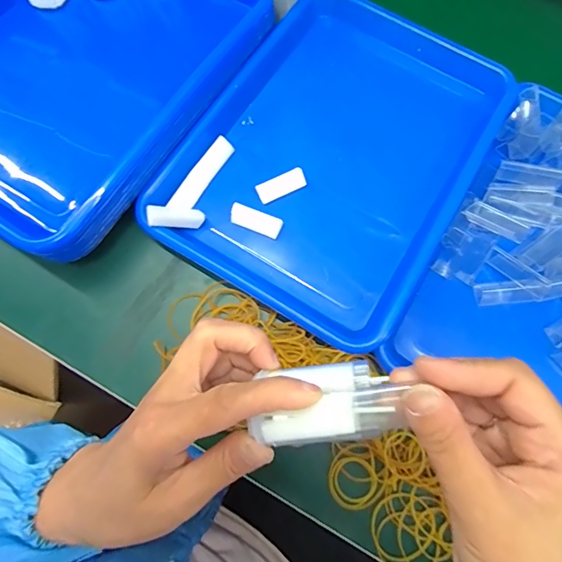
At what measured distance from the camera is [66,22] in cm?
43.4

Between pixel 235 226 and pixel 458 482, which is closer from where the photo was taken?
pixel 458 482

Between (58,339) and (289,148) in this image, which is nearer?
(58,339)

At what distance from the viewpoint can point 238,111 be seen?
0.41 m

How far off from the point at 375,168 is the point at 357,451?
0.26m

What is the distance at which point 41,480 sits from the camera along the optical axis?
0.26 m

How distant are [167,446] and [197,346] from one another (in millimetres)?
47

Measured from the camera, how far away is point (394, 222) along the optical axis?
38.3 centimetres

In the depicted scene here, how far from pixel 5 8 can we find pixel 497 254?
0.53 meters

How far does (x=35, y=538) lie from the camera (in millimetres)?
253

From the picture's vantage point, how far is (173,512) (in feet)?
0.72

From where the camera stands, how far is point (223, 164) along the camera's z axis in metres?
0.40

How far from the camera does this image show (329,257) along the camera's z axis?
379 millimetres

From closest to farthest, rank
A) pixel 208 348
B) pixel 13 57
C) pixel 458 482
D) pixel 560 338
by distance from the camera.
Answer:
pixel 458 482, pixel 208 348, pixel 560 338, pixel 13 57

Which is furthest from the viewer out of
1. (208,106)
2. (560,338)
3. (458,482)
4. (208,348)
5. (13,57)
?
(13,57)

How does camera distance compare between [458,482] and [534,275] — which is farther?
[534,275]

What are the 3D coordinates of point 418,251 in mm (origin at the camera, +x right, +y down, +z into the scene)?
(120, -26, 347)

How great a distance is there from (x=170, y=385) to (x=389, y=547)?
0.22 m

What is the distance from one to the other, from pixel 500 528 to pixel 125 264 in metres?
0.34

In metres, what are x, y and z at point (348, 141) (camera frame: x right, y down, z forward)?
(0.071, -0.149, 0.418)

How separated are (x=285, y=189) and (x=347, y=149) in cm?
9.0

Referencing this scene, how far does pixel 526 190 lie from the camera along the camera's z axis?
1.177 ft

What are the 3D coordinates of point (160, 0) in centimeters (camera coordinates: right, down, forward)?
(-13.5, -31.6, 45.0)
